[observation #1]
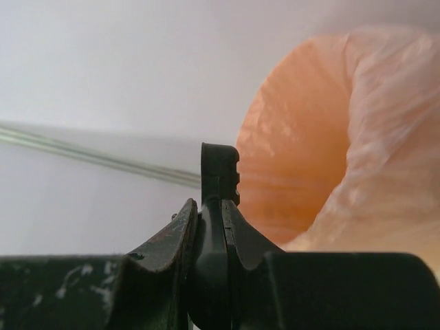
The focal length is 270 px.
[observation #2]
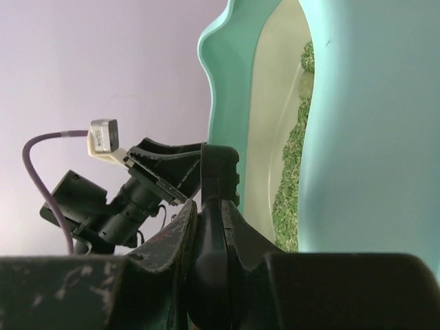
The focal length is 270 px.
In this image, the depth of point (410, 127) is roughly 12.2 cm.
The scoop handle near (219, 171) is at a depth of 18.3 cm.
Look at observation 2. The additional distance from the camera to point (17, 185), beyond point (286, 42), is 27.4 cm.
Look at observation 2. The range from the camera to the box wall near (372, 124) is 12.3 cm.
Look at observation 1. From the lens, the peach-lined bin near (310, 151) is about 38.3 cm away.
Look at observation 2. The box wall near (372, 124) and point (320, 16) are 5.4 cm apart.
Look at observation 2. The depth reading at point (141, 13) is 60.4 cm.
